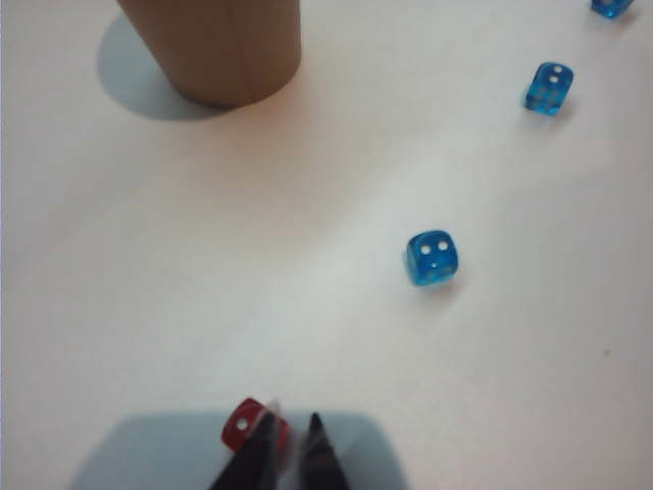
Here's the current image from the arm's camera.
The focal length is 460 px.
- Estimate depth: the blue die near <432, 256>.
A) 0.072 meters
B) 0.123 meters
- B) 0.123 meters
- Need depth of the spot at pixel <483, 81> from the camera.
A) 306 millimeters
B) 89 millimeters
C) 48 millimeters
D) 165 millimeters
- D) 165 millimeters
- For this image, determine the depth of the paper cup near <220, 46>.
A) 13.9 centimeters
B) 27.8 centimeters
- A) 13.9 centimeters
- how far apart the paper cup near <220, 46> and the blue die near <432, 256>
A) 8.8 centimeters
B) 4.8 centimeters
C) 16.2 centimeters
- A) 8.8 centimeters
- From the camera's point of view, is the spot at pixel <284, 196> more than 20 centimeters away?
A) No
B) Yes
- A) No
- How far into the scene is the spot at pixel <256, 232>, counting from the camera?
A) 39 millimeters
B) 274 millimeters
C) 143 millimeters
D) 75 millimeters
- C) 143 millimeters
